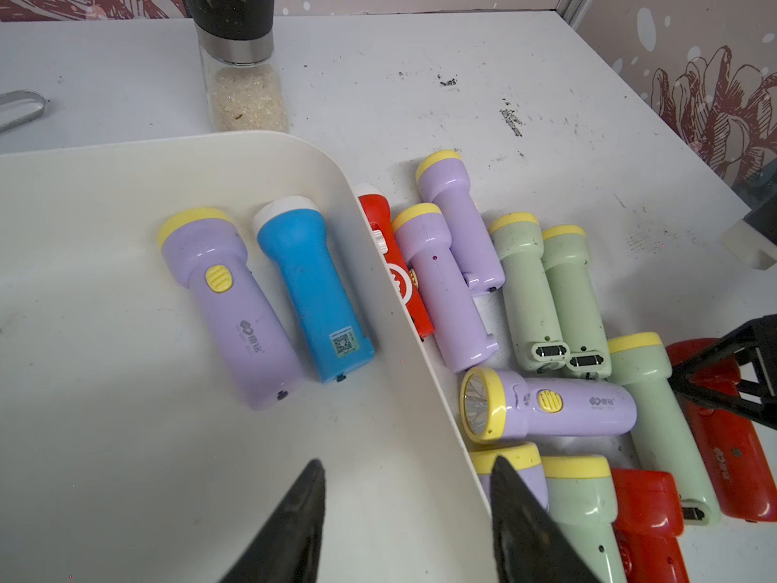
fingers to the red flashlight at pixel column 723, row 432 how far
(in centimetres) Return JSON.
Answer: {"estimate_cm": 29.0}
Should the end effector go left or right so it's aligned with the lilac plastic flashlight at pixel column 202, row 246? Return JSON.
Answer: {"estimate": "left"}
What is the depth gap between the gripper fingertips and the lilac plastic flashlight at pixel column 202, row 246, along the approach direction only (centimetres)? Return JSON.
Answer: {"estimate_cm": 12.3}
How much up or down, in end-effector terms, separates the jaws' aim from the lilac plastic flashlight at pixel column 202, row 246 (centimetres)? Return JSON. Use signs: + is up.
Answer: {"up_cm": 1.9}
